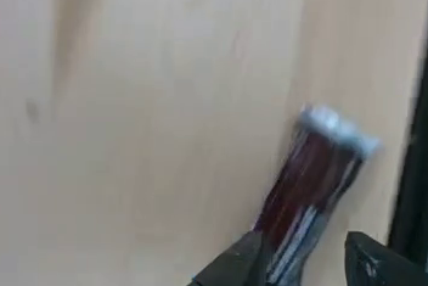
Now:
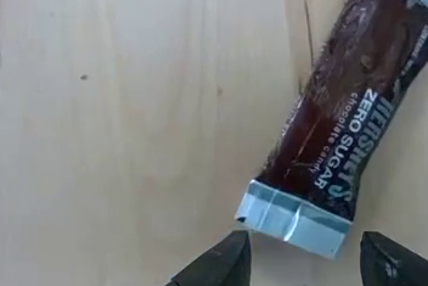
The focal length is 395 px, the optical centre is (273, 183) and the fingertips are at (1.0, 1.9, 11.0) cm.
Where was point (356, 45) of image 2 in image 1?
[303, 170]
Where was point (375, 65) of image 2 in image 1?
[314, 187]
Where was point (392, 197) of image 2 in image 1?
out of view
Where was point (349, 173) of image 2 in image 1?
[295, 267]
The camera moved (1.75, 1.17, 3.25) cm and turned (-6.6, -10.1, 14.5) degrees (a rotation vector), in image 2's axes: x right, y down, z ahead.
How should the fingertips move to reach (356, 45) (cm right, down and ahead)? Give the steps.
Match in image 1: (303, 170)
Lens distortion: small
With the camera's turn undone = (303, 170) rotated by (6.6, 10.1, -14.5) degrees = (364, 107)
Shift in y = 107 - 45 = 62 px
Pixels from centre = 107 - 183 = -76 px
Depth = (focal length × move down - pixels from centre × move ahead) / shift = (395 × 1.17 - (-76) × 3.25) / 62 = (462.15 - (-247)) / 62 = 709.15 / 62 = 11.4 cm
Right of the camera = (x - centre x) × depth / focal length = (356 - 273) × 11.4 / 395 = 2.4 cm
Down from the camera = (y - centre y) × depth / focal length = (45 - 183) × 11.4 / 395 = -4.0 cm
Offset = (right, down, depth) - fingertips = (2.4, -4.0, 11.4) - (1.0, 1.9, 11.0) = (1.4, -5.9, 0.4) cm
Between the fingers? no
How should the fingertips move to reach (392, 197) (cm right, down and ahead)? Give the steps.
Match in image 1: out of view, so can't triangulate
Depth ≈ 12.2 cm
Right of the camera = (x - centre x) × depth / focal length = (392 - 273) × 12.2 / 395 = 3.7 cm
Down from the camera = (y - centre y) × depth / focal length = (197 - 183) × 12.2 / 395 = 0.4 cm
Offset = (right, down, depth) - fingertips = (3.7, 0.4, 12.2) - (1.0, 1.9, 11.0) = (2.7, -1.5, 1.2) cm
Between the fingers? no
